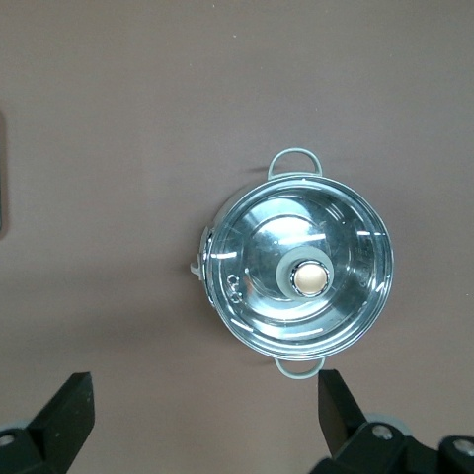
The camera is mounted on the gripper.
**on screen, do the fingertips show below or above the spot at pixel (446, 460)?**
above

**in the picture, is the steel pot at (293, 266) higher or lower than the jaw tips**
higher

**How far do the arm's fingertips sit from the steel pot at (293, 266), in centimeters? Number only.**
29.7

